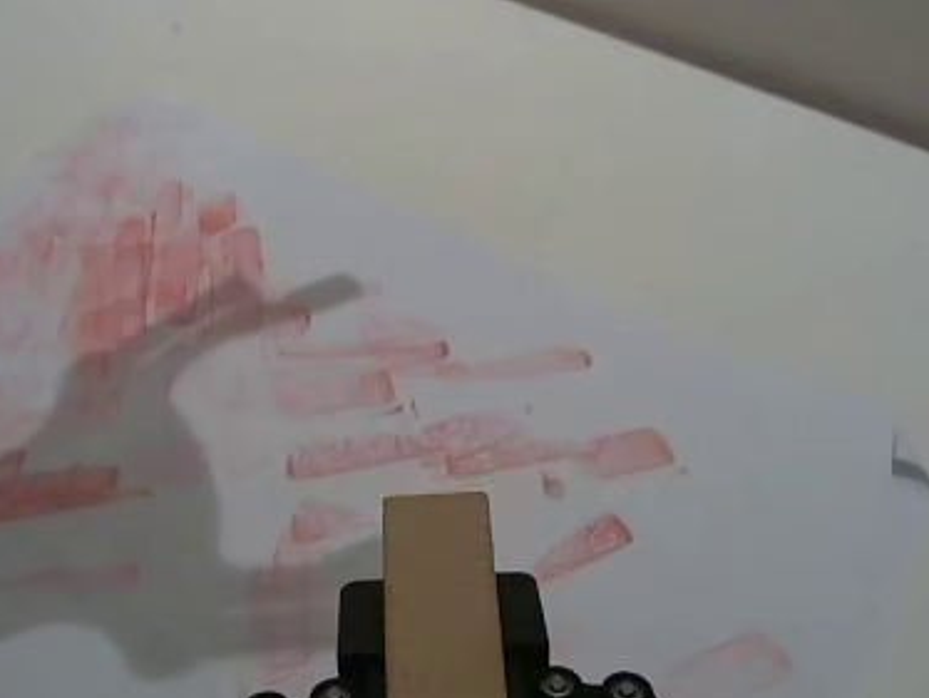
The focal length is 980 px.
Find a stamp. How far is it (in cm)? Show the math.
Pixel: (440, 582)
Edges: (383, 653), (502, 648)
Size in pixels = sqrt((502 - 383)^2 + (653 - 648)^2) = 119 px
Physical size: about 1.8 cm
Distance = focal length * physical size / size in pixels = 980 * 1.8 / 119 = 14.8 cm
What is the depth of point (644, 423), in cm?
25.4
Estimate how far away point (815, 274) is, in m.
0.280
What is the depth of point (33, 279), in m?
0.301
